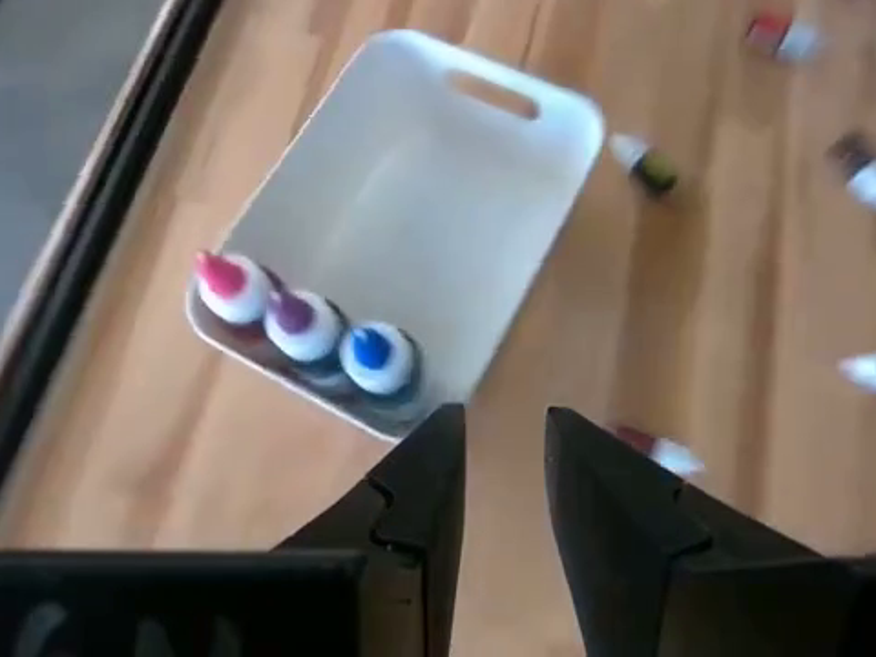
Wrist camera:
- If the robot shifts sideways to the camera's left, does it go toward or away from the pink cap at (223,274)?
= toward
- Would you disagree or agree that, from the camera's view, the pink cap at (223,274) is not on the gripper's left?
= disagree
